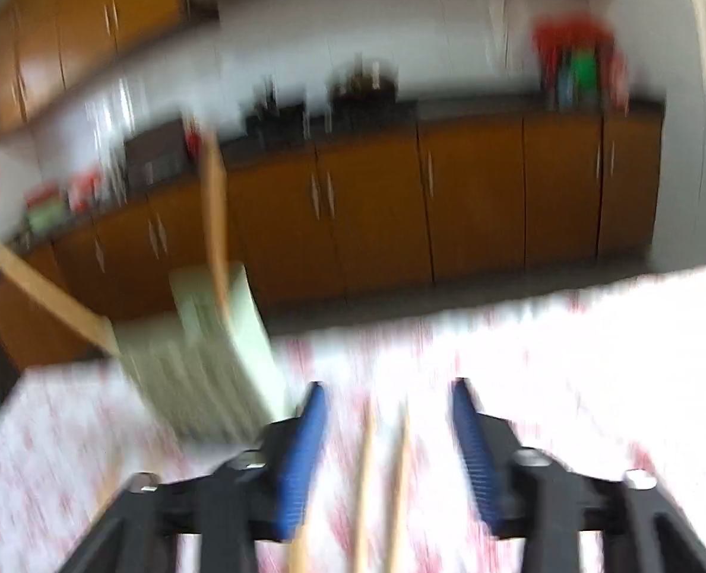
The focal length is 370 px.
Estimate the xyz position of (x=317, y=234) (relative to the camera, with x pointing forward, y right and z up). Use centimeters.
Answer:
(145.7, -14.1, 20.8)

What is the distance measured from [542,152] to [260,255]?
1.227m

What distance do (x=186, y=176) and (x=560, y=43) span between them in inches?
71.83

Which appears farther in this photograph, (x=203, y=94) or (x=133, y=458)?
(x=203, y=94)

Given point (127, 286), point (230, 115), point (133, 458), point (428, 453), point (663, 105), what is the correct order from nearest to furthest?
point (428, 453) < point (133, 458) < point (663, 105) < point (127, 286) < point (230, 115)

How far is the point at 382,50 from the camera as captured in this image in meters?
1.562

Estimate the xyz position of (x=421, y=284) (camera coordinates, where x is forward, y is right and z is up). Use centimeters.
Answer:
(156.7, 29.7, 1.0)

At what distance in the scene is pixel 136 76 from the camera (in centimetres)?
160.0

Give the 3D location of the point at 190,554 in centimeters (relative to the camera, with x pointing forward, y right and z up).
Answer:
(21.6, -13.8, -21.2)

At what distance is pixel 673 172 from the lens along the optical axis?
112.3 centimetres

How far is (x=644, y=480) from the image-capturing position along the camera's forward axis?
55mm

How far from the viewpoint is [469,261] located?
59.29 inches

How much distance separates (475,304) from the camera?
145.1 cm

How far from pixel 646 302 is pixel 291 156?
1.227m

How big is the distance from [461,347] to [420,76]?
169.3cm

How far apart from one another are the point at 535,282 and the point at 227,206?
136.1 cm

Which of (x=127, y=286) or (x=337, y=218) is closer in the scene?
(x=337, y=218)

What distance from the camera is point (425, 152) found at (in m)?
1.282

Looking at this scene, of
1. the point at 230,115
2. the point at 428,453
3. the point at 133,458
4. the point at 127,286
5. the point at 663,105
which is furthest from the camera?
the point at 230,115

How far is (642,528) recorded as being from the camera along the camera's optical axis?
0.141 feet

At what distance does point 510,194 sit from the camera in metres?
1.345

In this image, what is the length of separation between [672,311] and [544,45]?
1708 mm

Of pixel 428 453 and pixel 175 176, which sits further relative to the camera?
pixel 175 176
